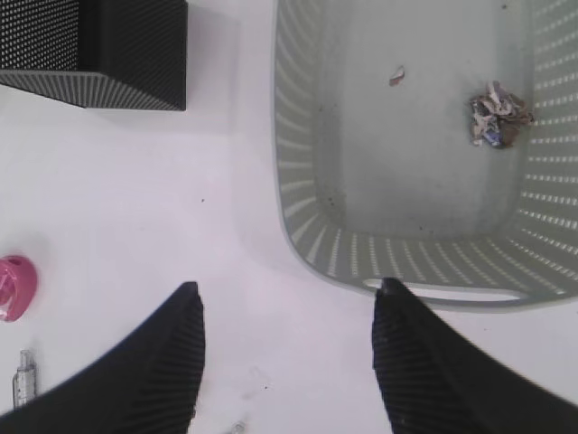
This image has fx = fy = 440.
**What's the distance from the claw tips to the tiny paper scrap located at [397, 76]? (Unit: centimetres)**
19.9

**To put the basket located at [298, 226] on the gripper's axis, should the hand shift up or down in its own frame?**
down

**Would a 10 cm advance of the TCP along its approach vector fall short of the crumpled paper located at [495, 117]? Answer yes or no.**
Yes.

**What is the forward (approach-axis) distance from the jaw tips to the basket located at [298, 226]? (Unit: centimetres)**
9.0

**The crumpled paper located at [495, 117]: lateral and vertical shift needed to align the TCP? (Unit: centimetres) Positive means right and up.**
[+12.1, +1.1]

